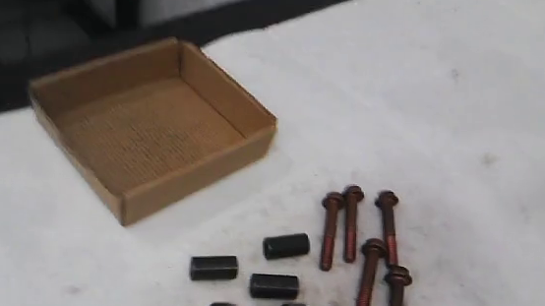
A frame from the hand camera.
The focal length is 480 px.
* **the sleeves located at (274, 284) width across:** 0.7 inches
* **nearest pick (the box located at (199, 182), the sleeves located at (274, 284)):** the sleeves
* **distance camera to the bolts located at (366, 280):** 14.7 inches
